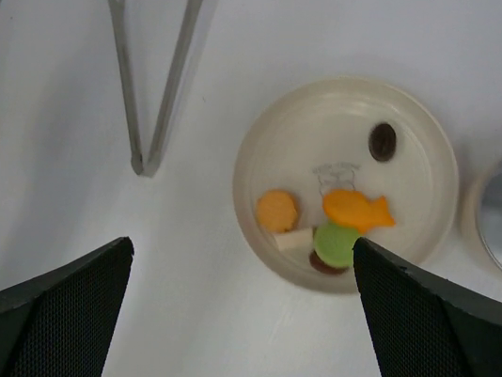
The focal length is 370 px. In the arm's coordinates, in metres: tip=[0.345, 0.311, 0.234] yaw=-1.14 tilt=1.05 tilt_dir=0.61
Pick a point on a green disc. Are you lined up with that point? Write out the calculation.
Green disc: pixel (334, 240)
Spot straight below the gripper: (308, 248)
Error right in the image ~ 0.023 m
Error up in the image ~ 0.007 m
Image right, in the arm's axes = (cos(yaw), sin(yaw)) = (cos(-1.14), sin(-1.14)) = (0.418, -0.909)
Image up, in the arm's axes = (-sin(yaw), cos(yaw)) = (0.909, 0.418)
Move = error right * image right + error up * image up = 0.023 * (0.418, -0.909) + 0.007 * (0.909, 0.418) = (0.016, -0.018) m
Target = tip + move = (0.345, 0.311) + (0.016, -0.018) = (0.361, 0.293) m
Length of the move = sqrt(0.016**2 + (-0.018)**2) = 0.024 m
Lined up (within 0.02 m)? 0.024 >= 0.02, so no
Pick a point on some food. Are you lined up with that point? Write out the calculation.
Food: pixel (348, 209)
Spot straight below the gripper: (308, 248)
Error right in the image ~ 0.036 m
Error up in the image ~ 0.034 m
Image right, in the arm's axes = (cos(yaw), sin(yaw)) = (cos(-1.14), sin(-1.14)) = (0.418, -0.909)
Image up, in the arm's axes = (-sin(yaw), cos(yaw)) = (0.909, 0.418)
Move = error right * image right + error up * image up = 0.036 * (0.418, -0.909) + 0.034 * (0.909, 0.418) = (0.046, -0.019) m
Target = tip + move = (0.345, 0.311) + (0.046, -0.019) = (0.391, 0.292) m
Length of the move = sqrt(0.046**2 + (-0.019)**2) = 0.050 m
Lined up (within 0.02 m)? 0.050 >= 0.02, so no
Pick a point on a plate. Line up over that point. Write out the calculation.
Plate: pixel (304, 148)
Spot straight below the gripper: (308, 248)
Error right in the image ~ -0.003 m
Error up in the image ~ 0.096 m
Image right, in the arm's axes = (cos(yaw), sin(yaw)) = (cos(-1.14), sin(-1.14)) = (0.418, -0.909)
Image up, in the arm's axes = (-sin(yaw), cos(yaw)) = (0.909, 0.418)
Move = error right * image right + error up * image up = -0.003 * (0.418, -0.909) + 0.096 * (0.909, 0.418) = (0.086, 0.043) m
Target = tip + move = (0.345, 0.311) + (0.086, 0.043) = (0.431, 0.354) m
Length of the move = sqrt(0.086**2 + 0.043**2) = 0.096 m
Lined up already (within 0.02 m)? 0.096 >= 0.02, so no
